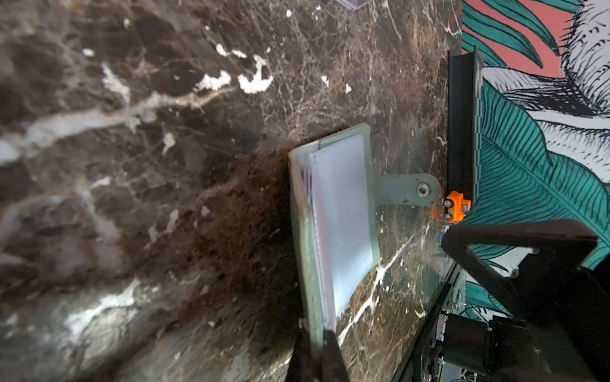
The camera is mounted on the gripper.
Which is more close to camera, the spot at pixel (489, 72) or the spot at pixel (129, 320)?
the spot at pixel (129, 320)
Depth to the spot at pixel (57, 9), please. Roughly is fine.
about 3 inches
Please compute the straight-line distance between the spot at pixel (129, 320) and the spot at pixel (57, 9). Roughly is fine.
about 3 inches
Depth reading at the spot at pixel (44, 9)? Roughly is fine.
about 3 inches
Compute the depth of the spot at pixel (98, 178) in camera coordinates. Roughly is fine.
about 3 inches
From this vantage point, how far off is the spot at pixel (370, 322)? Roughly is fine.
about 9 inches
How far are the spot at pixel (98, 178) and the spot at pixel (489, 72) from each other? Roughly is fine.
about 28 inches
